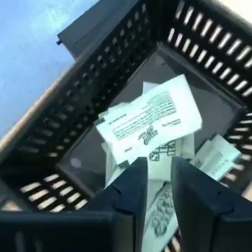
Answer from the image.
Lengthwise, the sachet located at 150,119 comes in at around 6.2 centimeters.
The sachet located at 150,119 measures 3.4 centimeters across.
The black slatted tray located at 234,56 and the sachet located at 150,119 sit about 6.7 centimeters from each other.
